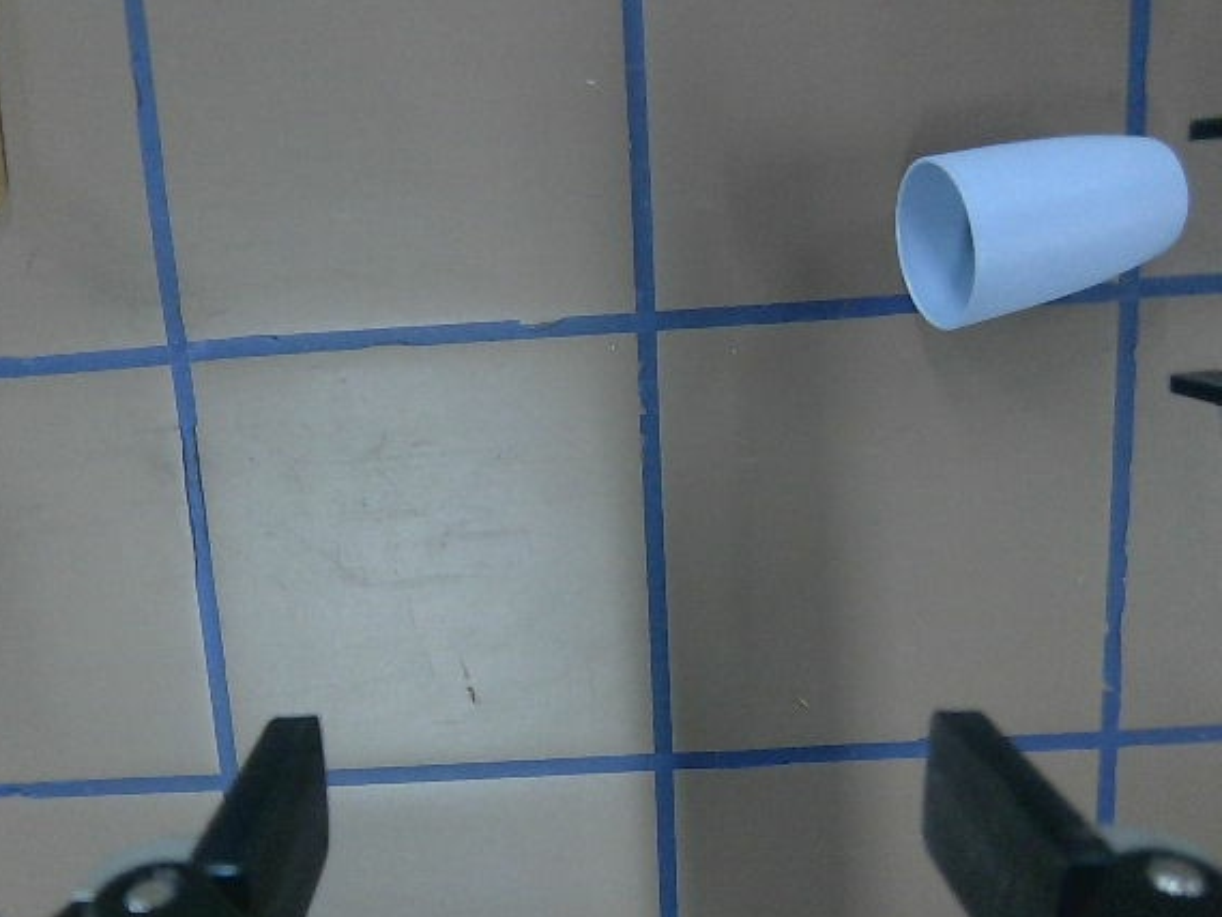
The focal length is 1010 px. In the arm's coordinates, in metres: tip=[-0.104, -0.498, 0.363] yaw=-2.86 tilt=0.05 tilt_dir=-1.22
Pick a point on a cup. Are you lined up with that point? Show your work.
Cup: at (1019, 224)
Going straight down, the gripper lands at: (593, 454)
Gap right in the image ≈ 0.178 m
Gap up in the image ≈ 0.104 m
Image right, in the arm's axes = (cos(yaw), sin(yaw)) = (cos(-2.86), sin(-2.86)) = (-0.961, -0.278)
Image up, in the arm's axes = (-sin(yaw), cos(yaw)) = (0.278, -0.961)
Move = gap right × image right + gap up × image up = 0.178 × (-0.961, -0.278) + 0.104 × (0.278, -0.961) = (-0.142, -0.149) m
New position = tip + move = (-0.104, -0.498) + (-0.142, -0.149) = (-0.246, -0.647) m
Length of the move = √((-0.142)² + (-0.149)²) = 0.206 m
Lined up (within 0.02 m)? 0.206 ≥ 0.02, so no
